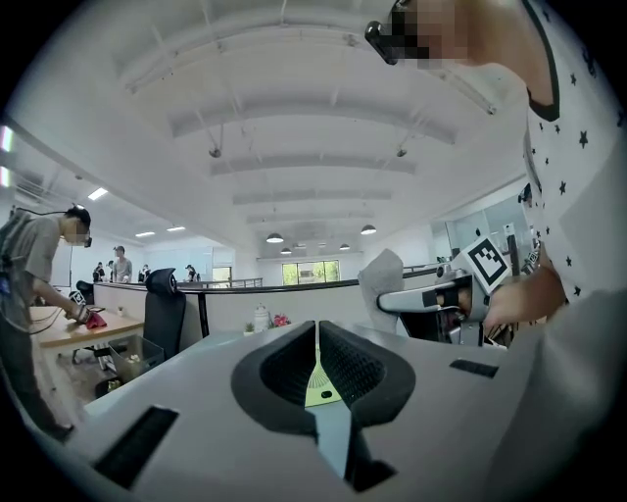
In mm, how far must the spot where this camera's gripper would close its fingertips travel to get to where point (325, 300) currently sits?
796

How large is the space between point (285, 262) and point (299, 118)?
4.874 metres

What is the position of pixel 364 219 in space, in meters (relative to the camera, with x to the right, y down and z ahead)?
(2.113, -1.259, 5.827)

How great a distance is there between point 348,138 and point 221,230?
152.18 inches

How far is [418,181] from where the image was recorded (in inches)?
142.63

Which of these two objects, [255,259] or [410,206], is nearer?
[410,206]

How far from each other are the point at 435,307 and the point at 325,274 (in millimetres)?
5779

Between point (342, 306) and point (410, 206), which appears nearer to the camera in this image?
point (342, 306)

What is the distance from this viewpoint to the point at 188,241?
4.465 meters

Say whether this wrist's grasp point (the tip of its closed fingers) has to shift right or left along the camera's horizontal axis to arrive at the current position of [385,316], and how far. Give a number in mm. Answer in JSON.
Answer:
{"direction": "right", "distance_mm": 98}

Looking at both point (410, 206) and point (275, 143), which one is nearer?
point (275, 143)

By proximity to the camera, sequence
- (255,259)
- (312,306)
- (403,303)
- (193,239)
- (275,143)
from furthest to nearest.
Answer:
(255,259), (193,239), (275,143), (312,306), (403,303)

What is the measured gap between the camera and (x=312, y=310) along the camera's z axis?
845mm

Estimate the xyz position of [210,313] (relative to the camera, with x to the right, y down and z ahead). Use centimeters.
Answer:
(-65.2, 40.2, 78.2)

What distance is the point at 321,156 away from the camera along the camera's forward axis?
3.074m

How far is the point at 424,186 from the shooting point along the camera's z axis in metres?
3.461

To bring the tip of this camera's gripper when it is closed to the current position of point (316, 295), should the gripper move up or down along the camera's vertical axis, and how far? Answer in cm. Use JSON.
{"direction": "down", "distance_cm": 22.2}

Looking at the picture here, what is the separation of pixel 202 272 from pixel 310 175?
469.8 centimetres

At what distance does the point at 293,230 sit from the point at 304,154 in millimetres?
3512

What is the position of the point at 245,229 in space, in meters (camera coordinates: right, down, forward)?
(-2.567, -0.749, 5.273)

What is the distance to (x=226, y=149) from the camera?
2.451 meters

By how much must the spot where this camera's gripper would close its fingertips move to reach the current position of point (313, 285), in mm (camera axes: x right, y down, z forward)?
(-5, 169, 784)

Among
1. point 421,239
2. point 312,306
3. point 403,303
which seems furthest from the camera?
point 421,239

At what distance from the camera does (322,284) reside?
0.901m

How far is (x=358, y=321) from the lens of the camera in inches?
33.56

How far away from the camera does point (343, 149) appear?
2.902 meters

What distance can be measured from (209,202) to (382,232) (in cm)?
589.1
